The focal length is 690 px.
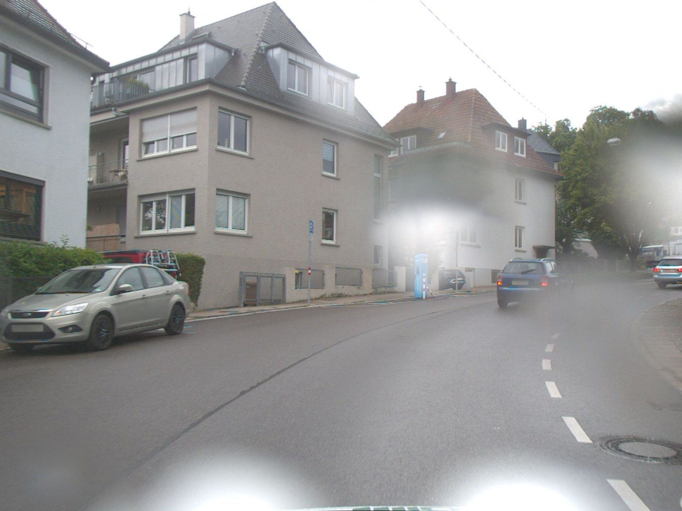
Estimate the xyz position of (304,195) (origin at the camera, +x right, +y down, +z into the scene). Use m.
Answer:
(-1.58, -2.50, 30.21)

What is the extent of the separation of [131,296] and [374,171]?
22641mm

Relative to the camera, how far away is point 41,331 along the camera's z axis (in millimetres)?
11543

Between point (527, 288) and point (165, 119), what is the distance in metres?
16.4

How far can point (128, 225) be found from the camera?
31650 mm

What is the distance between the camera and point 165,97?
89.6ft

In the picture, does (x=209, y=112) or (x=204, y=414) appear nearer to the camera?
(x=204, y=414)

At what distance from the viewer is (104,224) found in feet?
107

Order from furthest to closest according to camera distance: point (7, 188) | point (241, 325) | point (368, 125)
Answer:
point (368, 125)
point (7, 188)
point (241, 325)

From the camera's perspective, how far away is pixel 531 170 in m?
44.8

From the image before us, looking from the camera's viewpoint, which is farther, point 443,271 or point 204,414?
point 443,271

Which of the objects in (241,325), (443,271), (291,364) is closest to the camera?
(291,364)

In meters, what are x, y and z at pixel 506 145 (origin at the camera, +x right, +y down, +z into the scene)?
(10.79, -6.83, 44.45)

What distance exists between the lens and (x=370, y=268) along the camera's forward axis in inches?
1273

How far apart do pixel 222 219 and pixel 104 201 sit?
29.2ft

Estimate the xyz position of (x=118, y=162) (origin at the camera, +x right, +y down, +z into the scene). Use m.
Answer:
(-10.20, -4.10, 32.11)

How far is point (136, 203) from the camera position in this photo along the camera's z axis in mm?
28648

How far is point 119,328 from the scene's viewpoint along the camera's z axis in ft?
41.6

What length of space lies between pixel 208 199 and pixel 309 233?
5746 millimetres

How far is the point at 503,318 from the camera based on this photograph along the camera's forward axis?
1683 centimetres

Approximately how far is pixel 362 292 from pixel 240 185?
7.96 meters

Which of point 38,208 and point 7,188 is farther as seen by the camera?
point 7,188

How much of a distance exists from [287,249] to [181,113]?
6.71 m
